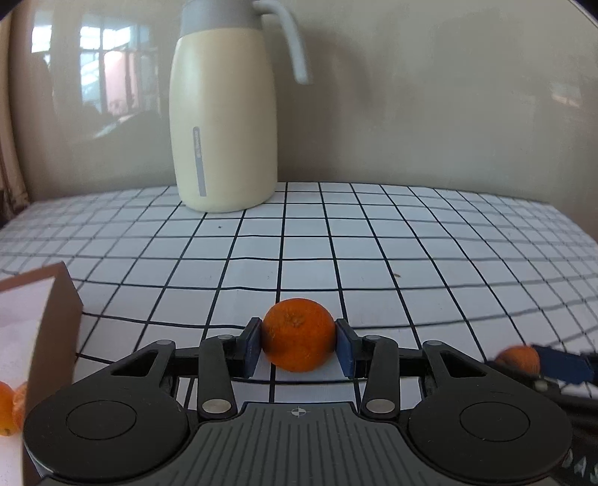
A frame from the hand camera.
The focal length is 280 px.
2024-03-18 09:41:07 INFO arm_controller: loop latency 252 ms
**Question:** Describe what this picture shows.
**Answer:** A black gripper has a small orange fruit between its fingers over a table with a white and black grid pattern, with a cream jug standing at the back and part of a box holding orange items on the left.

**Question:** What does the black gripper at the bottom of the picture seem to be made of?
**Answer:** Mostly plastic

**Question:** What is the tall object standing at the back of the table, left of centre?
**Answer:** It is a cream-coloured jug with a grey top and handle.

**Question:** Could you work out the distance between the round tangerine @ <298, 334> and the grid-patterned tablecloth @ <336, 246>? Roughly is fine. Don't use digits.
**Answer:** fifteen centimetres

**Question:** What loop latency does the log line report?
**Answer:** 252 ms

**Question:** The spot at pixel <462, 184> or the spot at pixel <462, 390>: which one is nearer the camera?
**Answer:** the spot at pixel <462, 390>

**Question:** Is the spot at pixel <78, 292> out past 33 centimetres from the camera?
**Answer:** no

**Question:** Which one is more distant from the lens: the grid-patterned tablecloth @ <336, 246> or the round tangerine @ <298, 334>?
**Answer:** the grid-patterned tablecloth

